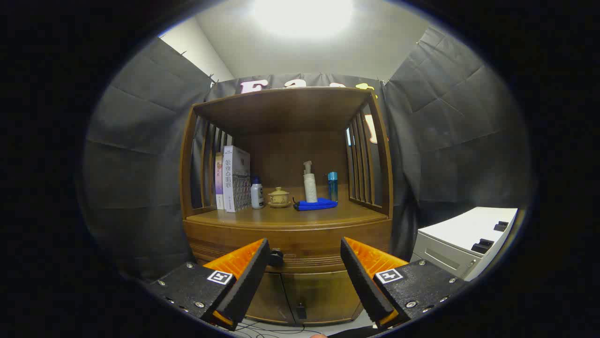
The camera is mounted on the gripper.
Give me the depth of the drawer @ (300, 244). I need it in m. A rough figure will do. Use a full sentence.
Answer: The estimated depth of the drawer @ (300, 244) from the camera is 0.32 m.
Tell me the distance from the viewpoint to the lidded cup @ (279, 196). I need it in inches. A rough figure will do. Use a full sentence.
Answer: Relative to the camera, the lidded cup @ (279, 196) sits at a depth of 24 in.
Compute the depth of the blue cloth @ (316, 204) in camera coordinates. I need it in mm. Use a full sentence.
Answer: The distance between the lens and the blue cloth @ (316, 204) is 546 mm.
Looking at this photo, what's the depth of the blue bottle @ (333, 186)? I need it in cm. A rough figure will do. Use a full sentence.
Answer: The depth of the blue bottle @ (333, 186) is 64 cm.
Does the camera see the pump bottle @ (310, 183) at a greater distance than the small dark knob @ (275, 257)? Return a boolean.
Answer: True
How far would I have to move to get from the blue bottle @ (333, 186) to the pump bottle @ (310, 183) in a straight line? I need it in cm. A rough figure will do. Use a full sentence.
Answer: The estimated distance from the pump bottle @ (310, 183) to the blue bottle @ (333, 186) is 10 cm.
